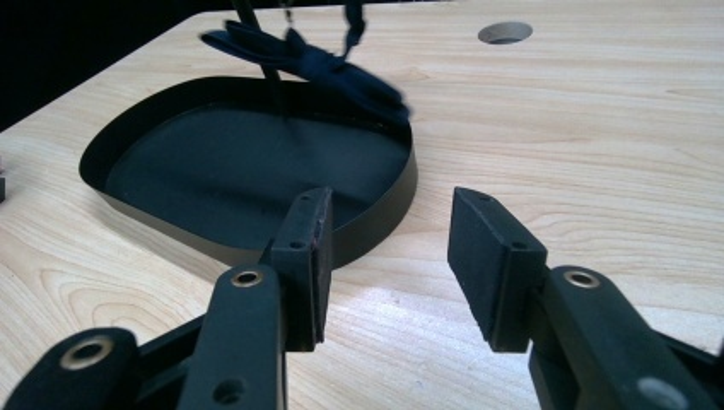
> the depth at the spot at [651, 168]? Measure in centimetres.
20.9 centimetres.
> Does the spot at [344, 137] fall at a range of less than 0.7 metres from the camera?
Yes.
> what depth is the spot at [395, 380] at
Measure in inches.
6.4 inches.
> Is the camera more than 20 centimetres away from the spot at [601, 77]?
Yes.
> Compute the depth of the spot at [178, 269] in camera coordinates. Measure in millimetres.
237 millimetres.
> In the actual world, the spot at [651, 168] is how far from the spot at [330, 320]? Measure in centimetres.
19.8 centimetres.
